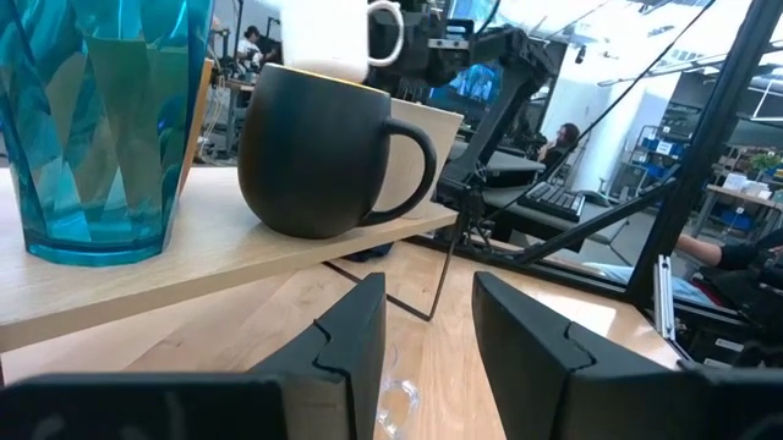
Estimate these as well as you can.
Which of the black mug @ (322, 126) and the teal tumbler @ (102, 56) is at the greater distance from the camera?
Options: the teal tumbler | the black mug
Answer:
the black mug
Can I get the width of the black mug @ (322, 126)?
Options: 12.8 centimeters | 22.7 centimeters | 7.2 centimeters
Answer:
12.8 centimeters
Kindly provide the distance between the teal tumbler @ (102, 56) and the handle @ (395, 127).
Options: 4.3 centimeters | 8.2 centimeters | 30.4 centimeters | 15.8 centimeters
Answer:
15.8 centimeters
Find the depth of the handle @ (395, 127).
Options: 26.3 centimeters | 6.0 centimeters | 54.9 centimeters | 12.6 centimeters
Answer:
26.3 centimeters
